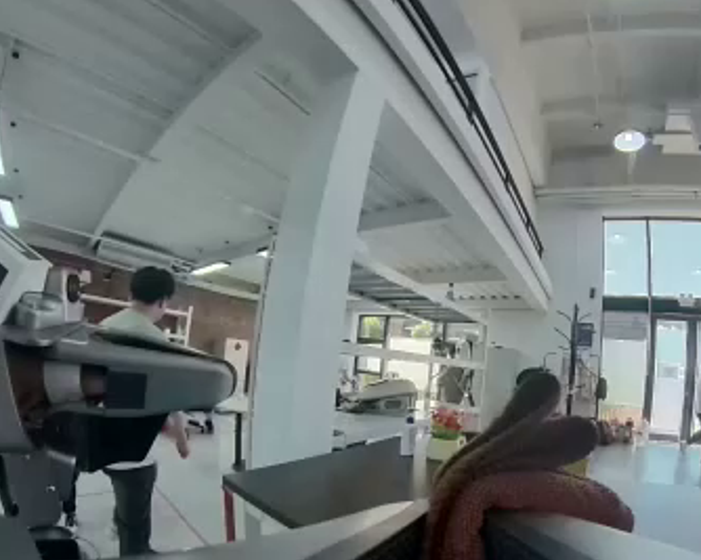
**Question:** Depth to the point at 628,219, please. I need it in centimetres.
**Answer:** 457.5cm.

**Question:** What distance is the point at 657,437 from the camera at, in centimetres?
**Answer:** 315.3cm.

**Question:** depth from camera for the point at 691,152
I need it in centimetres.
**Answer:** 320.0cm.

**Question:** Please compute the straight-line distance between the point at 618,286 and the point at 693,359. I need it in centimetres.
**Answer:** 196.5cm.

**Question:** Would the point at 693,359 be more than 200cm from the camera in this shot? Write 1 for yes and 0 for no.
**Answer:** 1

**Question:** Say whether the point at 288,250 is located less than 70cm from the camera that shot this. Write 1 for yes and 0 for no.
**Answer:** 0

